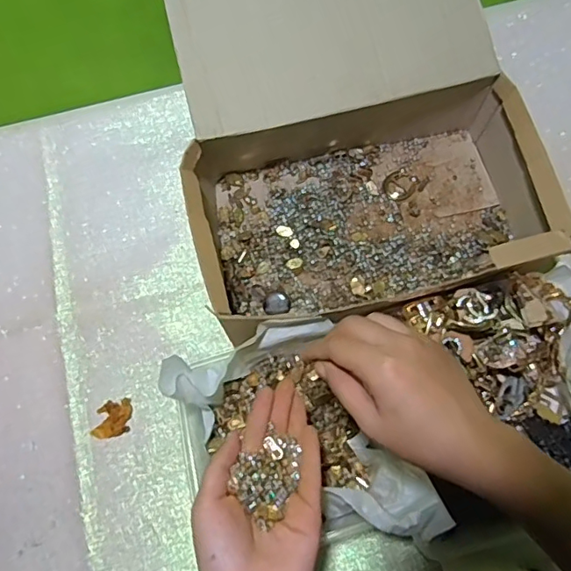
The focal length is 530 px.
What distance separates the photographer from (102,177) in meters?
0.618

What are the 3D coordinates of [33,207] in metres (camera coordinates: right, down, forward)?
(-0.292, -0.093, 0.607)

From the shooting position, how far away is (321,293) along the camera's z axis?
0.551 metres

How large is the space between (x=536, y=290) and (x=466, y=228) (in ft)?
0.374

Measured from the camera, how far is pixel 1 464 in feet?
1.707

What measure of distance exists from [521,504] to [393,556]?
21.0 cm

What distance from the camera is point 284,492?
0.370m

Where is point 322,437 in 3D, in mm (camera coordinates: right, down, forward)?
(32, 129, 472)

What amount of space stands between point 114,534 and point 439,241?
1.382 ft

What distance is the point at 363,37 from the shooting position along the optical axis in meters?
0.514

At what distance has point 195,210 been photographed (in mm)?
484

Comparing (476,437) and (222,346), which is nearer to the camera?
(476,437)

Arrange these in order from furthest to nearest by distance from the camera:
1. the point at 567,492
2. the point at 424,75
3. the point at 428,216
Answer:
the point at 428,216 > the point at 424,75 > the point at 567,492

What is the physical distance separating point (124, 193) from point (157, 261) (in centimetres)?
9.8

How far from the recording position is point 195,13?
50.8 cm

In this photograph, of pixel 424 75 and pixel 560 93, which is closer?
pixel 424 75

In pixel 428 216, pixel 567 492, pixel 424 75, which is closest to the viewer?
pixel 567 492

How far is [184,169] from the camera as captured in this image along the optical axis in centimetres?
49.6

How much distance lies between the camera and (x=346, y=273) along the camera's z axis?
556 mm

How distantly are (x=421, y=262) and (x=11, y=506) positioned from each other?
0.454m

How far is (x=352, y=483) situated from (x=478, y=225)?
0.294m

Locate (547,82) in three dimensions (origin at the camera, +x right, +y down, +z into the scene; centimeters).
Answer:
(31.9, -24.7, 61.0)

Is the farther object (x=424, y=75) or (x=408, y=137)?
(x=408, y=137)
